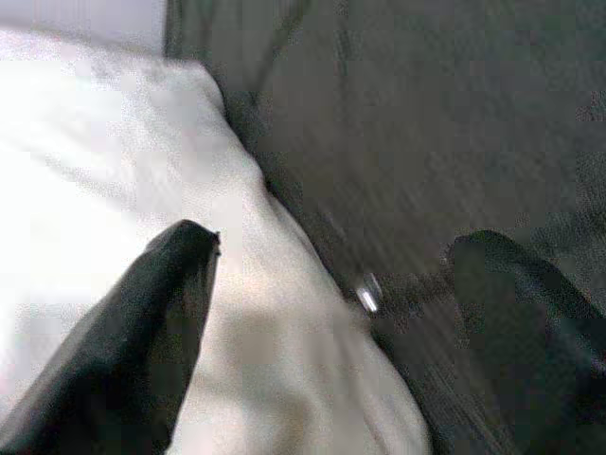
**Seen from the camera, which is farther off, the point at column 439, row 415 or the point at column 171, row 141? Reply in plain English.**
I think the point at column 171, row 141.

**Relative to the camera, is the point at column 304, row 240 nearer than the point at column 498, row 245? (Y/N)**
N

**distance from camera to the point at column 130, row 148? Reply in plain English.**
About 24.9 cm.

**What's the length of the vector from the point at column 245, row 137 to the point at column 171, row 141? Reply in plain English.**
Roughly 9.5 cm.

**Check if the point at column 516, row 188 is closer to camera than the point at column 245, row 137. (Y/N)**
Y

